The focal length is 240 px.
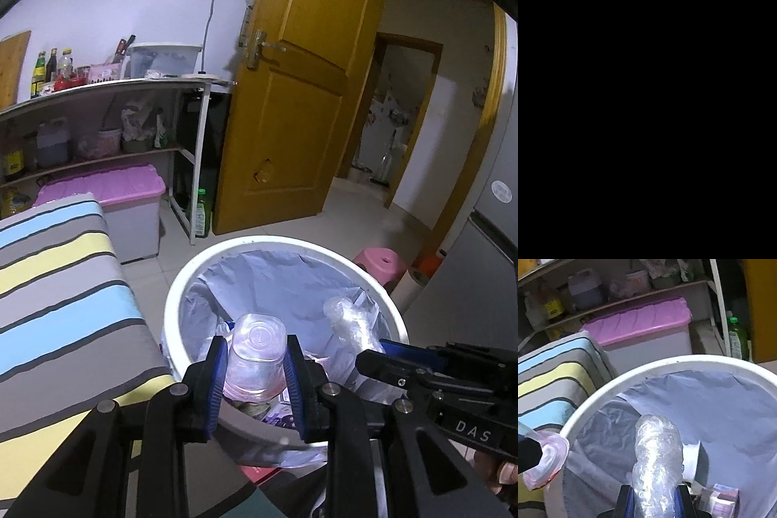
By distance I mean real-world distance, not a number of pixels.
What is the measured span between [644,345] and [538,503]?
82.1cm

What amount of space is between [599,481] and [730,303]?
1025 millimetres

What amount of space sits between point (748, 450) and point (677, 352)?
0.759m

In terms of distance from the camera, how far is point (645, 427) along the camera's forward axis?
0.448ft

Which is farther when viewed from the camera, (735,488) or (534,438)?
(735,488)

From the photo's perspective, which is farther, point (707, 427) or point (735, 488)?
point (707, 427)

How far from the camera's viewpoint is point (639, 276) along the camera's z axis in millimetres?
1091

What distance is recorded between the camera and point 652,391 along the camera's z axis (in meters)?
0.294

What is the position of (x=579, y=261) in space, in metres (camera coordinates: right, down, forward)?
(-0.367, -0.719, 1.129)

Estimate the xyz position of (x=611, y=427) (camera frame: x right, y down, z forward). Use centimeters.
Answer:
(-4.5, 4.7, 28.5)

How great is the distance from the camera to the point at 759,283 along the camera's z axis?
83.2cm

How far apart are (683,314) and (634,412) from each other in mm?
724

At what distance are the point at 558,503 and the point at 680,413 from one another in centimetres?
18.8

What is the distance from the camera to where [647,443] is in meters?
0.128

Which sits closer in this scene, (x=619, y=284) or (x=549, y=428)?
(x=549, y=428)

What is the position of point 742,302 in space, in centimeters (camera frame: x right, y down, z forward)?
(43.9, -42.5, 101.0)

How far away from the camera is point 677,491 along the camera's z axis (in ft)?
0.349

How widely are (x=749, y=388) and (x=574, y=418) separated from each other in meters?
0.192

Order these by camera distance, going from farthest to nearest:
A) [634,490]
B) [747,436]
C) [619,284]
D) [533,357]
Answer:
[619,284]
[533,357]
[747,436]
[634,490]

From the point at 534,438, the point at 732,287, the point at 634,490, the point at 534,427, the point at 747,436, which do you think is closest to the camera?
the point at 634,490

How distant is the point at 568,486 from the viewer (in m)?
0.200

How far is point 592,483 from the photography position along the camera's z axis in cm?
23.5

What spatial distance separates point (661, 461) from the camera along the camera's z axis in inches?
4.71
